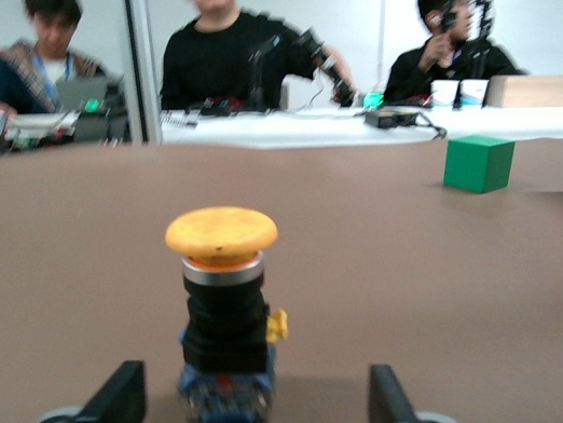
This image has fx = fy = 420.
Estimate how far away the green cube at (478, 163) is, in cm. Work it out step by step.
True span ≈ 6.5 cm
Opposite edges: (446, 159), (509, 168)
Apparent span = sqrt((509 - 446)^2 + (168 - 159)^2) = 64 px
Depth = focal length * true span / apparent span = 420 * 6.5 / 64 = 42.7 cm
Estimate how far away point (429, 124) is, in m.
0.917
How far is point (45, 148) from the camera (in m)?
0.712
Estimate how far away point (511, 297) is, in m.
0.241
